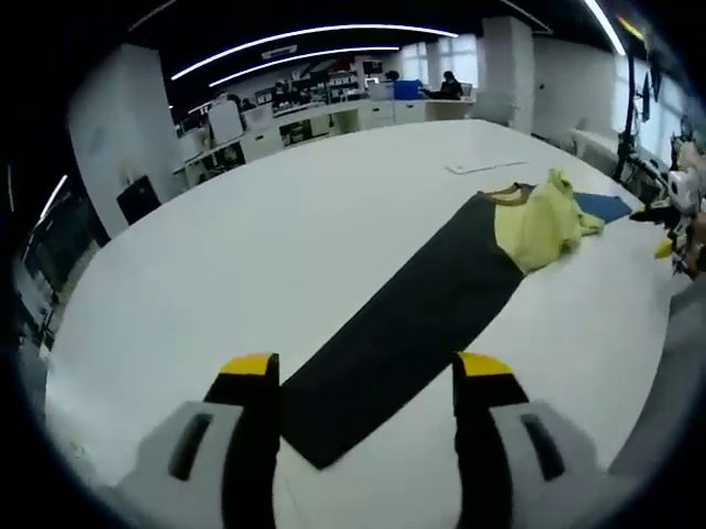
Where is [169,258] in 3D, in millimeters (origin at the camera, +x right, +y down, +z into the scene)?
(-489, -3, 437)

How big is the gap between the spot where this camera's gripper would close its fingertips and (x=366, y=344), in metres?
0.110

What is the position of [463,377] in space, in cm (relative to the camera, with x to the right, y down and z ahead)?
(4.3, 5.0, 8.3)

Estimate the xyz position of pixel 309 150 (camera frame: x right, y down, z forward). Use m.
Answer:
(-0.199, -0.406, 0.782)

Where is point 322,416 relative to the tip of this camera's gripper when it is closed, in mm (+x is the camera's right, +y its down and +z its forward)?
(-34, 92, 50)

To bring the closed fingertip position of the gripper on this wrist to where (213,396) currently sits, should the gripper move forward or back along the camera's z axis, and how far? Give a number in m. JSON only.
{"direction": "back", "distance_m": 0.061}

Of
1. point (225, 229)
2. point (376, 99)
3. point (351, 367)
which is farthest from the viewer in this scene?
point (376, 99)

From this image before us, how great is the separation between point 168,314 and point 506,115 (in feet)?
11.353

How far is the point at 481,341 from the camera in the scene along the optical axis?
205 millimetres

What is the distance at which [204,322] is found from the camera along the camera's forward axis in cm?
28.5

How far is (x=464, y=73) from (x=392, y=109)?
3.489 meters

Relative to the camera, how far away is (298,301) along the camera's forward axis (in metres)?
0.294

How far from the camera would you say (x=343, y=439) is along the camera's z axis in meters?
0.157

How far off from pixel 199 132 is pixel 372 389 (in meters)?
2.602

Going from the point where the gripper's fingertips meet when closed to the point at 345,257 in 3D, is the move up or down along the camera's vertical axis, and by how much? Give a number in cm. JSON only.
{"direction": "up", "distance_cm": 5.4}

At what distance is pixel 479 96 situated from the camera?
7.185 feet

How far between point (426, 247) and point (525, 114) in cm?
460.3

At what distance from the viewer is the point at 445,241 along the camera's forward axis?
0.313 meters

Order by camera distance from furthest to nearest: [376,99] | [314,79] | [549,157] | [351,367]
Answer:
[314,79] → [376,99] → [549,157] → [351,367]

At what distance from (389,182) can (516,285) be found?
336 millimetres

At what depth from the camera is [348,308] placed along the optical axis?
27.2 cm

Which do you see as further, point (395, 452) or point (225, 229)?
point (225, 229)

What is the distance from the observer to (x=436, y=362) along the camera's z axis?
20.0 cm

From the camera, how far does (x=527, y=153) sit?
22.81 inches

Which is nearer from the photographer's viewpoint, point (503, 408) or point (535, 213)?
point (503, 408)

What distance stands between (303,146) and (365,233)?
0.690m

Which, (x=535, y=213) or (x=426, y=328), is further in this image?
(x=535, y=213)
